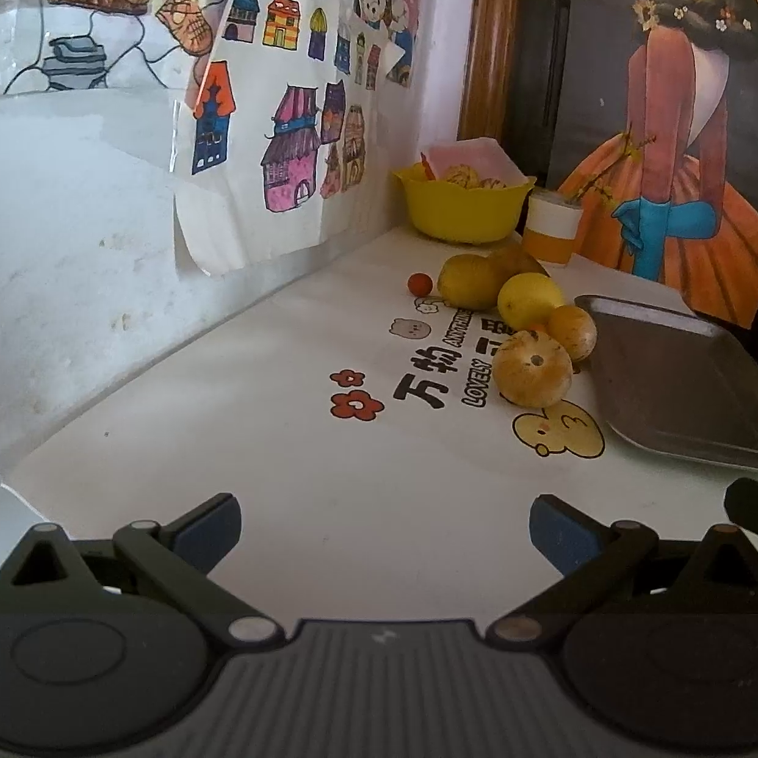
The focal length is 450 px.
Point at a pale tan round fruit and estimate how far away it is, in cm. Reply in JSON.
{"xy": [532, 368], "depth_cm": 26.2}
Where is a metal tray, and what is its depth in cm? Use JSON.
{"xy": [678, 387], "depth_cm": 33.1}
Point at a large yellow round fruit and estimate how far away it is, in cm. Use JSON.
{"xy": [528, 299], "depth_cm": 35.7}
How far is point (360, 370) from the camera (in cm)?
29.9
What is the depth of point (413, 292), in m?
0.431
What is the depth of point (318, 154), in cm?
37.6
